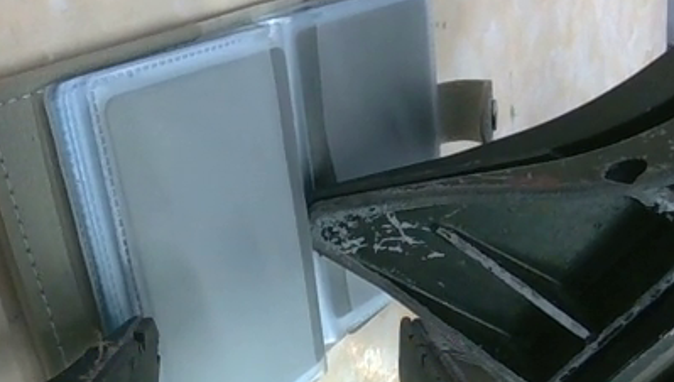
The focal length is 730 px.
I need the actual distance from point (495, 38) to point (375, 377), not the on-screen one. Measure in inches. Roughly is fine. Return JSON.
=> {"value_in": 6}
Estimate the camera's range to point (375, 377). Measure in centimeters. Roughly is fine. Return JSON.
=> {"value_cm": 26}
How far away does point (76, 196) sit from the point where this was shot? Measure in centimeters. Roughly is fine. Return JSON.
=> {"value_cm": 14}
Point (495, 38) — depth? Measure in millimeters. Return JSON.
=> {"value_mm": 309}
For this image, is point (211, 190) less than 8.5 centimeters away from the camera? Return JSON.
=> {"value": false}
